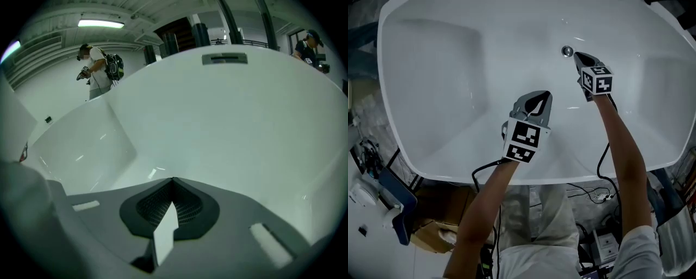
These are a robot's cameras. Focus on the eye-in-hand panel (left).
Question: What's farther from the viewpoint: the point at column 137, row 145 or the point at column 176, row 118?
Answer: the point at column 137, row 145

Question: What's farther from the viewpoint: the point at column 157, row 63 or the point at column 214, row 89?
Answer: the point at column 157, row 63

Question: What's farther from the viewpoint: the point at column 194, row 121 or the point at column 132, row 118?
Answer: the point at column 132, row 118

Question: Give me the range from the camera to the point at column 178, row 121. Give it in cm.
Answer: roughly 28.6 cm

